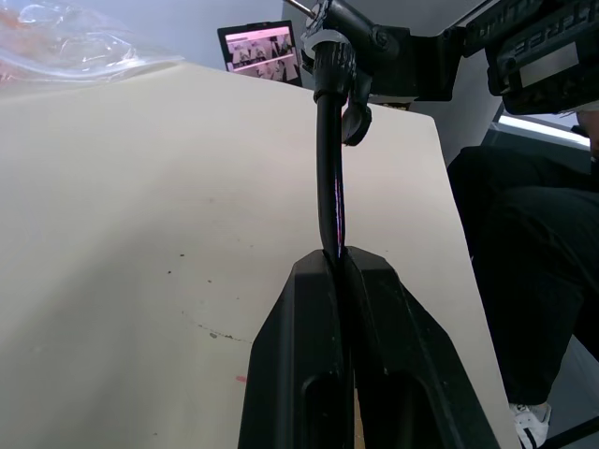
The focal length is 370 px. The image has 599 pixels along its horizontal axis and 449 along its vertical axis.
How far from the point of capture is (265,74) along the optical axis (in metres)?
0.838

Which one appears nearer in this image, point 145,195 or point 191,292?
point 191,292

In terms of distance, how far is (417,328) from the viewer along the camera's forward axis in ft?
0.211

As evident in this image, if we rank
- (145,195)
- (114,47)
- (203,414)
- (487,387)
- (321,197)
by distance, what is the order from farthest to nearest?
(114,47)
(145,195)
(487,387)
(203,414)
(321,197)

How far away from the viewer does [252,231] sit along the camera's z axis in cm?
25.7

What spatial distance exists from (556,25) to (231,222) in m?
0.206

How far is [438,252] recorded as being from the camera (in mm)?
278

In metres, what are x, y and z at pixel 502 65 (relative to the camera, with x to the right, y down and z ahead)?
(0.076, -0.060, 0.134)

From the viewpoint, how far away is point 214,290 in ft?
0.689

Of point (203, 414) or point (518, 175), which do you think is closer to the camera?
point (203, 414)

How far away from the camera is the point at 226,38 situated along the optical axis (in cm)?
75.9

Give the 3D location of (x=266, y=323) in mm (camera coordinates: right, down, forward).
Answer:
(-6, 19, 71)

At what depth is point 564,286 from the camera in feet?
1.714

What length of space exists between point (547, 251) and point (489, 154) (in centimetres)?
37.6

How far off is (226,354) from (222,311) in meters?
0.026

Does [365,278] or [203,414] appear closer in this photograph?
[365,278]

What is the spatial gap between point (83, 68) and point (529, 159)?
2.959ft

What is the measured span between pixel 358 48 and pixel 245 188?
7.96 inches

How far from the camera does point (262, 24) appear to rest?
813mm

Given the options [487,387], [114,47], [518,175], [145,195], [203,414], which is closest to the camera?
[203,414]

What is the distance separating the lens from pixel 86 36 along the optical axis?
1.624 ft

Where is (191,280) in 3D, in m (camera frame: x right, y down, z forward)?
(-0.061, 0.031, 0.213)

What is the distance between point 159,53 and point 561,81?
1.760ft
